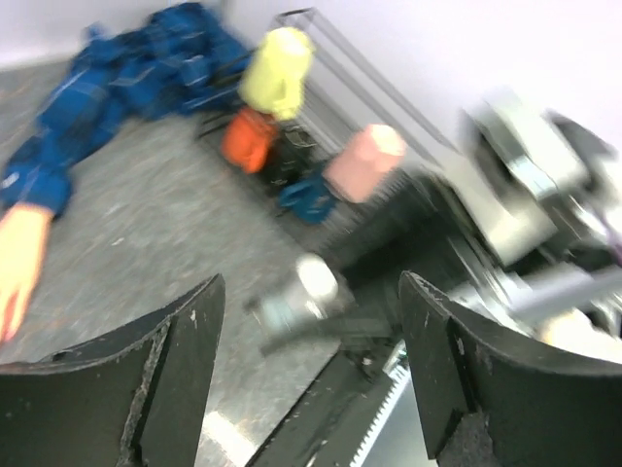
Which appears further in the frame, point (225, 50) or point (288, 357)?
point (225, 50)

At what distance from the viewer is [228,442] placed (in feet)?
1.626

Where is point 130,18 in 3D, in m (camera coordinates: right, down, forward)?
(-0.373, -0.432, 0.755)

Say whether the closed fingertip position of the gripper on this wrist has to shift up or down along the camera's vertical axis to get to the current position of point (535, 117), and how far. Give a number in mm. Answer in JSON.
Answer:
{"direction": "up", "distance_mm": 68}

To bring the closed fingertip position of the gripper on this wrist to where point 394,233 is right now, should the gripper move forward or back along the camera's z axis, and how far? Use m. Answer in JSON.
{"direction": "forward", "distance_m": 0.071}

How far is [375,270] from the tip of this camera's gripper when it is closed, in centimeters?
9.6

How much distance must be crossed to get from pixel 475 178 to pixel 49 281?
53.1 cm

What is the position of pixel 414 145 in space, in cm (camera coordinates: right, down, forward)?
(21.1, -19.2, 81.9)

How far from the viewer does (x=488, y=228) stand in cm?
19.9

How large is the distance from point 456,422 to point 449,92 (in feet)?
2.455

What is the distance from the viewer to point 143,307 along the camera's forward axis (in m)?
0.530

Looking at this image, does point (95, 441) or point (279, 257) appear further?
point (279, 257)

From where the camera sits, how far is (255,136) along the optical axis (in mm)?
657

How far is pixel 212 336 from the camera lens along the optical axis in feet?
0.410

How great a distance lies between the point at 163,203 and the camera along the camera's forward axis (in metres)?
0.624

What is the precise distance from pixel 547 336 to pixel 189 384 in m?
0.958

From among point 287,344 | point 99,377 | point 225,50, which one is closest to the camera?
point 99,377

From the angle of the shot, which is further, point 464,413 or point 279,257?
point 279,257

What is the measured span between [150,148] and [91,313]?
0.306 metres

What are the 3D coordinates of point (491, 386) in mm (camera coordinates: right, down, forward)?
(31, 27, 68)

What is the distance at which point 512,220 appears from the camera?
191 millimetres

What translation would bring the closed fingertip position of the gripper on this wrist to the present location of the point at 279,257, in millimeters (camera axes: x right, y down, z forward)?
(-64, 21, 527)

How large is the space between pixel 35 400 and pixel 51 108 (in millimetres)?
630

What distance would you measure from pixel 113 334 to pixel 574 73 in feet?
2.465

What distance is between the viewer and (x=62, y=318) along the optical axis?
1.571 ft

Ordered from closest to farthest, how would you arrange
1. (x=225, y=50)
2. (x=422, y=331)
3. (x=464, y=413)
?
(x=464, y=413) < (x=422, y=331) < (x=225, y=50)

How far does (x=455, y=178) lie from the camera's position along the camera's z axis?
0.206 m
